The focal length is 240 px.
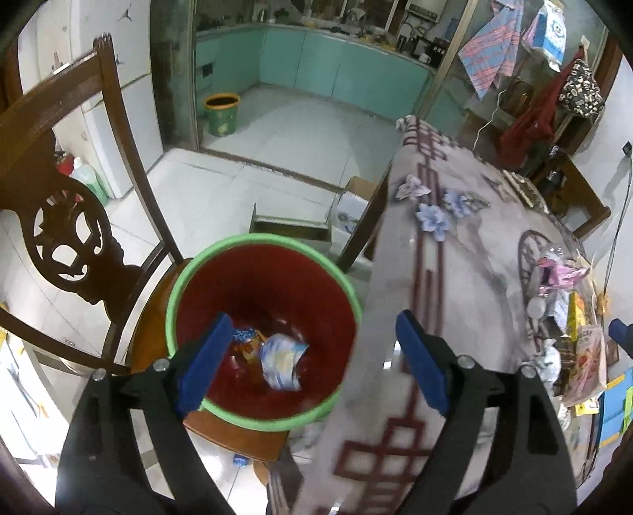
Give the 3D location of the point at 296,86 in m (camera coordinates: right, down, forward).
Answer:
(-0.201, -1.718, 2.173)

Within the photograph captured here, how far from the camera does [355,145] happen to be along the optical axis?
1766 millimetres

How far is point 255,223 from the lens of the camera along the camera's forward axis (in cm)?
96.4

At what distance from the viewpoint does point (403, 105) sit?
2016mm

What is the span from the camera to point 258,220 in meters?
0.979

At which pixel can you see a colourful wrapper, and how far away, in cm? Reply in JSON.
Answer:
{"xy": [247, 340], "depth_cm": 40.6}

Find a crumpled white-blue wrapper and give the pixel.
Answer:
[283,360]

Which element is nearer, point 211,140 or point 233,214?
point 233,214

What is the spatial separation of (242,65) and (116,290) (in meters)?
2.242

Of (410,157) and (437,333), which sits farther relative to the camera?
(410,157)

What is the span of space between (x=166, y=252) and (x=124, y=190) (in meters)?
1.029

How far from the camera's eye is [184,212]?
1125mm

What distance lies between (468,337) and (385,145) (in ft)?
6.484

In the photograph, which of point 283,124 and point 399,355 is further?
point 283,124

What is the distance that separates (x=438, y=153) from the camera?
447 mm

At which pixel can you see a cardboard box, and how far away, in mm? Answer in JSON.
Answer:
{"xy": [352, 206], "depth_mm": 1143}

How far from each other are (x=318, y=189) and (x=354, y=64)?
1524mm

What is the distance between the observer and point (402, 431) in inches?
6.24

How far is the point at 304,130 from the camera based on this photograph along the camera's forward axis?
69.03 inches

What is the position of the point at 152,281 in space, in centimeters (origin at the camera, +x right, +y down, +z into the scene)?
(-46.4, 9.4, 58.1)

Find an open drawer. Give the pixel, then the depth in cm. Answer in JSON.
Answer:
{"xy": [288, 228], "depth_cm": 99.8}

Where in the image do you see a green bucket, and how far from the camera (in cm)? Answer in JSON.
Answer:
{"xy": [222, 115], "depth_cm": 140.5}
